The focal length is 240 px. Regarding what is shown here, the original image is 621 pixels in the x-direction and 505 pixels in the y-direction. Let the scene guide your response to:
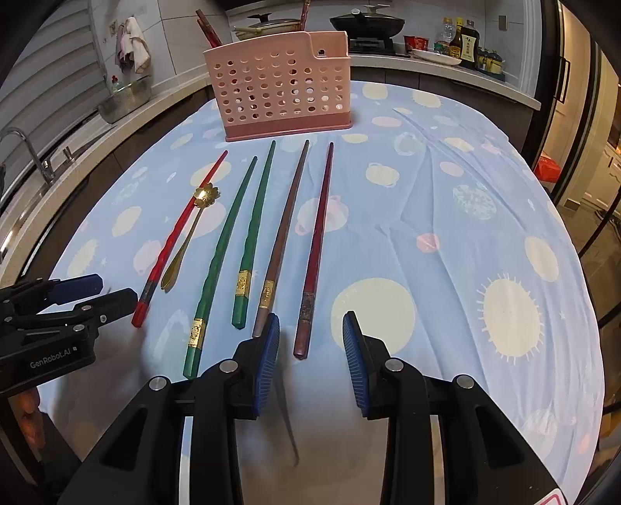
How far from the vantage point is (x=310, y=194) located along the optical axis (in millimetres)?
210

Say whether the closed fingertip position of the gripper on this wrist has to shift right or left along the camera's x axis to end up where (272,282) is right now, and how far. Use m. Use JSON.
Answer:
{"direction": "left", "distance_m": 0.027}

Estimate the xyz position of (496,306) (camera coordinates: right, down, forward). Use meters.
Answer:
(0.129, 0.032, 0.130)

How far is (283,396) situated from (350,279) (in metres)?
0.084

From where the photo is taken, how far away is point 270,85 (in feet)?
0.791

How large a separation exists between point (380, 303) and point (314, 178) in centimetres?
13.9

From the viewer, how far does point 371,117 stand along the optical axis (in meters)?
0.319

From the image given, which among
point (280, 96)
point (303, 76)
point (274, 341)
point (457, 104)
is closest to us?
point (274, 341)

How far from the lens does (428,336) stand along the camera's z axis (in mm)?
127

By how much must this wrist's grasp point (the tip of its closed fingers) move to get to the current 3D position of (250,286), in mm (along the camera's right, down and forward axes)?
(-42, -19, 29)

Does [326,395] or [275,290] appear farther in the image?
[275,290]

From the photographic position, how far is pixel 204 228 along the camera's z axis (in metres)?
0.198

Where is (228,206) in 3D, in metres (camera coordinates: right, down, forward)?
(-0.078, -0.051, 0.212)

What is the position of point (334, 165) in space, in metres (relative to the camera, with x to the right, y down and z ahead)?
(0.024, -0.100, 0.237)

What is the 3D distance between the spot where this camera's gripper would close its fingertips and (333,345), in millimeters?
16

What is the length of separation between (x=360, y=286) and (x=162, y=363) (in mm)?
143

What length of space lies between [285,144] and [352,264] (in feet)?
0.646

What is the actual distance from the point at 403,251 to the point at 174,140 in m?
0.433

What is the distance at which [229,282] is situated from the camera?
16.2 centimetres

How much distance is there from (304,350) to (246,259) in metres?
0.078

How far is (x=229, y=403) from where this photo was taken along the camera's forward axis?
2.47 inches

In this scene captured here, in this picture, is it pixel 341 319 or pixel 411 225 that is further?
pixel 411 225

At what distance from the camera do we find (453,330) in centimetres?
12.6

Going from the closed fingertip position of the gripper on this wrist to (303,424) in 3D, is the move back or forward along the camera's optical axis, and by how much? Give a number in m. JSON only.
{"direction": "back", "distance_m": 0.024}

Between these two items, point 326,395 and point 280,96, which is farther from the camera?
point 280,96

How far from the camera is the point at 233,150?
0.934ft

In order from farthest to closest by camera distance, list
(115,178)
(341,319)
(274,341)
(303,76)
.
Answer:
(115,178), (303,76), (341,319), (274,341)
